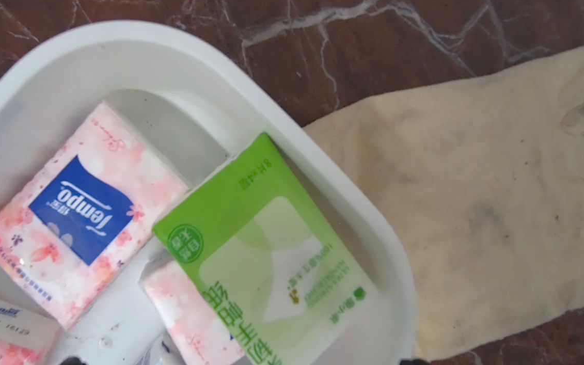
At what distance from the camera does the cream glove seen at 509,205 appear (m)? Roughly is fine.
0.22

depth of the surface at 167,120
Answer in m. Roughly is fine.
0.16

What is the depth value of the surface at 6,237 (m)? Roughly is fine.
0.12

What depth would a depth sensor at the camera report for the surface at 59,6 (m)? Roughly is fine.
0.15

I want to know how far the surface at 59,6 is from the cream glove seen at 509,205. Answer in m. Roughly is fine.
0.26

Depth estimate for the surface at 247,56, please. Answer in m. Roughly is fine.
0.17

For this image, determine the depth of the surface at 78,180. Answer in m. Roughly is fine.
0.13

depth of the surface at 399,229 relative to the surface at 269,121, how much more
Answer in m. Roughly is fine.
0.07

